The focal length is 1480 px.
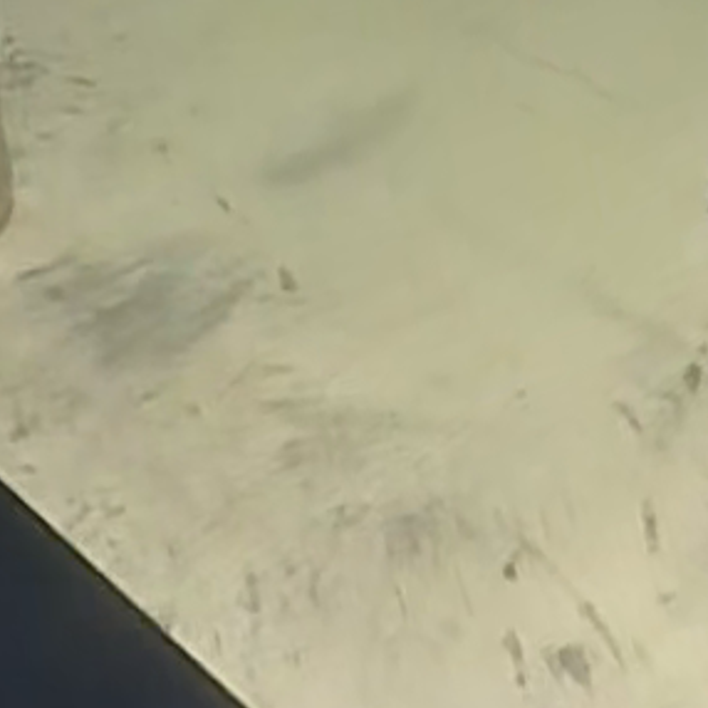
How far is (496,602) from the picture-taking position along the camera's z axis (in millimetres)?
549

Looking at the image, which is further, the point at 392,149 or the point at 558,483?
the point at 392,149

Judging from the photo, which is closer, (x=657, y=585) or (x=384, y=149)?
(x=657, y=585)

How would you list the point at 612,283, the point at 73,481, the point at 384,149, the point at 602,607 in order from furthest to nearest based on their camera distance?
the point at 384,149, the point at 612,283, the point at 73,481, the point at 602,607

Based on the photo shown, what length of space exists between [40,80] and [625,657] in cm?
47.6

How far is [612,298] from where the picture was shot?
2.197ft

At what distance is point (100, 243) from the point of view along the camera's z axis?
720 mm

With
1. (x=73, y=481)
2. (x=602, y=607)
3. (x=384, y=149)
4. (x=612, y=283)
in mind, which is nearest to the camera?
(x=602, y=607)

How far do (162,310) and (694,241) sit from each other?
25.4cm

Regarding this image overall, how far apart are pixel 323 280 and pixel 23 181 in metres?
0.18

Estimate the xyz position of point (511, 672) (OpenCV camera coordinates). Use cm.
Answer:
(5.6, 11.4, 52.5)

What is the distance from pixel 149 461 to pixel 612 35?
2.141 ft

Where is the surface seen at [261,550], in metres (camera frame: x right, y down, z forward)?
(-0.035, 0.075, 0.572)

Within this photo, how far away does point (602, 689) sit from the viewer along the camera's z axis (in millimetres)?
519

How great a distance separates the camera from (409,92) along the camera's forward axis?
799 millimetres

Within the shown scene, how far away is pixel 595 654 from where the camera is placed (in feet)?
1.74

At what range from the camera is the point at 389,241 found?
69.0 centimetres

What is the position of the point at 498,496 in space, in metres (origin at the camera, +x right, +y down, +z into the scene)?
(0.057, 0.056, 0.583)

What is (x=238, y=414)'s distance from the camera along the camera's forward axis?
0.63 metres

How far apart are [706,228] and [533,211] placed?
8.6 cm

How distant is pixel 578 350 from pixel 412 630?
166mm

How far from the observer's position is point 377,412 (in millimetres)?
627

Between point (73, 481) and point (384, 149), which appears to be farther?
point (384, 149)
